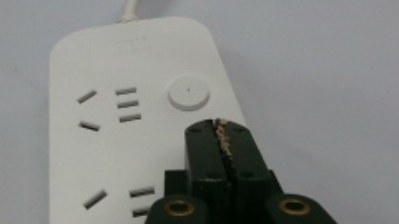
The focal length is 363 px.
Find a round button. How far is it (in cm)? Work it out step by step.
Position in the image: (188, 93)
Endpoints: (168, 93), (208, 93)
Size in pixels = 208 - 168 = 40 px
Real size ≈ 1.4 cm
Distance from the camera = focal length * real size / size in pixels = 363 * 1.4 / 40 = 12.7 cm
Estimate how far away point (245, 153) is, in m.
0.09
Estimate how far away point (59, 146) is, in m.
0.12
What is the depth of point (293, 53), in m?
0.19
